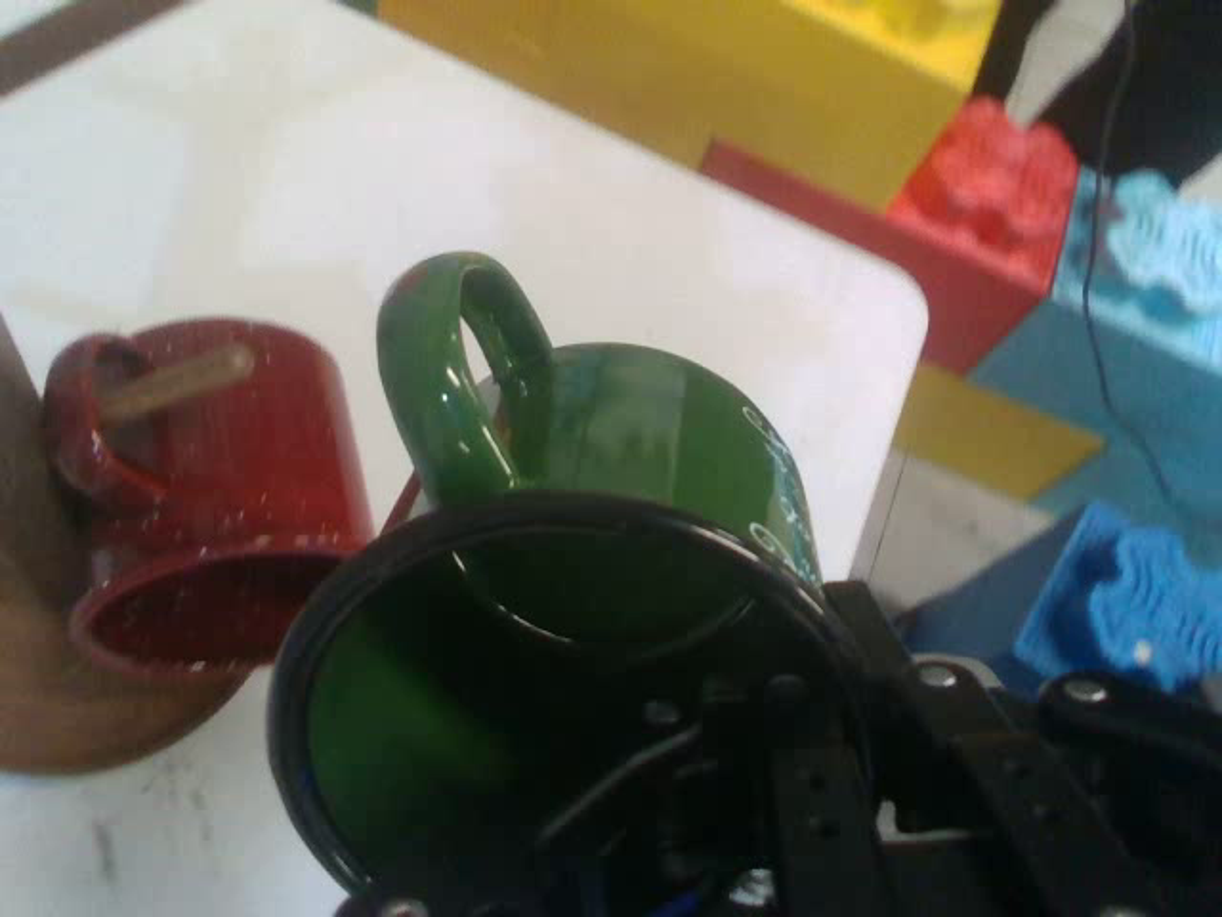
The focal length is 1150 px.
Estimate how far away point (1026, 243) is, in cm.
100.4
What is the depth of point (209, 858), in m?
0.406
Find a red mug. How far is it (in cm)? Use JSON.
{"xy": [231, 501], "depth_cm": 33.1}
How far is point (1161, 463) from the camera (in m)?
1.138
